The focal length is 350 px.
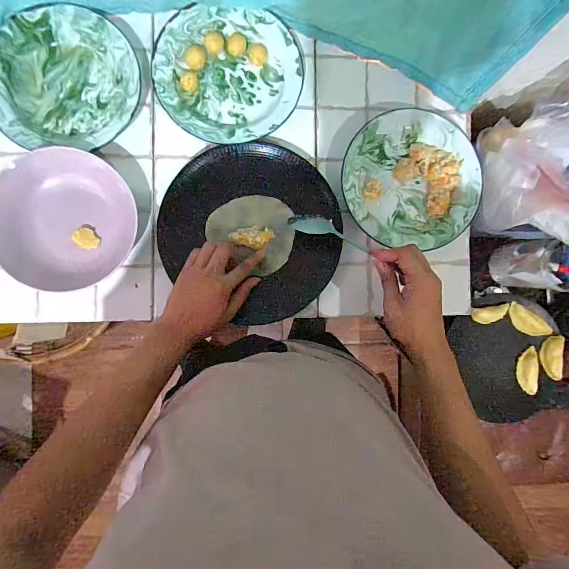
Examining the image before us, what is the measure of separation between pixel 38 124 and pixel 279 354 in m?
0.483

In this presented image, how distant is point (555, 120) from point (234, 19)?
52.5cm

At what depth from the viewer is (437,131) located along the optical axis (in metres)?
0.540

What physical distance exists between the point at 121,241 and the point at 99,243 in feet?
0.097

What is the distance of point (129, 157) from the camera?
543 mm

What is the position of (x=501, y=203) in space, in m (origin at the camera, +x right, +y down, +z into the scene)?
(0.355, -0.132, 0.566)

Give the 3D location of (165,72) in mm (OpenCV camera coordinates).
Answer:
(-174, -311, 524)

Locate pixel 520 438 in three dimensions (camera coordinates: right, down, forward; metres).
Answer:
(0.773, 0.503, 1.132)

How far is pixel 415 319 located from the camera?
43.2cm

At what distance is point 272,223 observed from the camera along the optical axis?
0.539m

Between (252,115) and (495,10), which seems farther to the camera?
(252,115)

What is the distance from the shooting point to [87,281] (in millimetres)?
533

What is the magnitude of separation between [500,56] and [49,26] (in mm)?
630

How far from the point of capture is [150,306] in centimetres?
53.4

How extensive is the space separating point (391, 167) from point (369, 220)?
10.0 cm

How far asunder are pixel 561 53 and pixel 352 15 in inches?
12.43

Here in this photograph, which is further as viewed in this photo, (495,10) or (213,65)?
(213,65)

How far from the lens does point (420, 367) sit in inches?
16.62

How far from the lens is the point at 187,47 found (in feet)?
1.750

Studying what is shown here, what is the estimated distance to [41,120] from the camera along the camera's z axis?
53.0 centimetres
